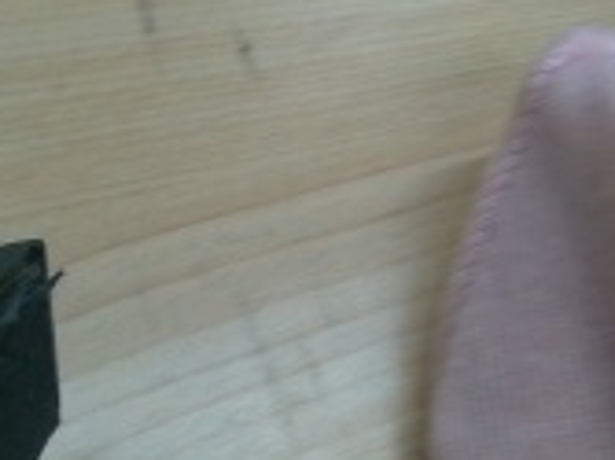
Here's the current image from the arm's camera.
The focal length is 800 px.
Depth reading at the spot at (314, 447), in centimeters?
~15.3 centimeters
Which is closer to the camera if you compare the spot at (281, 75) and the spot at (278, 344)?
the spot at (278, 344)
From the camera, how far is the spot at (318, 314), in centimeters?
~16.6 centimeters
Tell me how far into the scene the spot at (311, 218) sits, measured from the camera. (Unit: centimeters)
~17.6 centimeters
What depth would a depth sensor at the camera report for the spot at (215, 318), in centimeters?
~16.1 centimeters
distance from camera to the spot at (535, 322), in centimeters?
~14.1 centimeters
